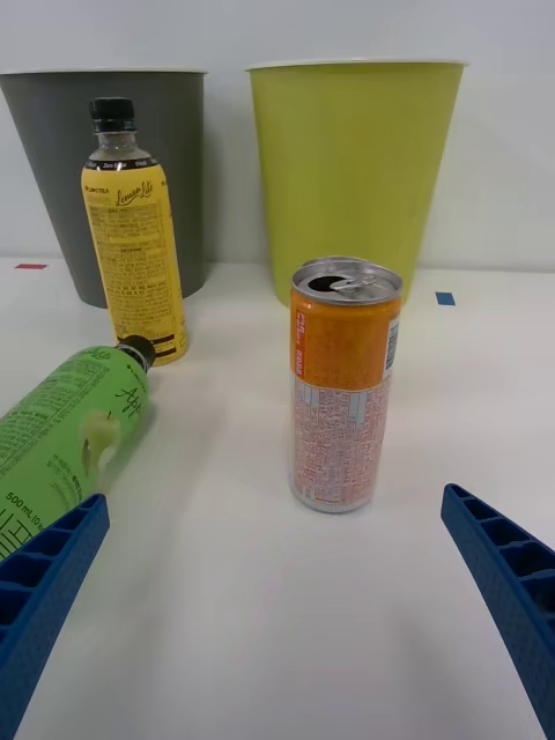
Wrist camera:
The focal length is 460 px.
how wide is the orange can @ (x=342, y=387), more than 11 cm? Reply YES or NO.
NO
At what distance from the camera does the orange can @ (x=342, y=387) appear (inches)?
8.3 in
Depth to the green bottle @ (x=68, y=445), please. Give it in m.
0.237 m
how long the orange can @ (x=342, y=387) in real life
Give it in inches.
5.6 in
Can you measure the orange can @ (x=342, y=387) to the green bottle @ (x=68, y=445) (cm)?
14.6 cm
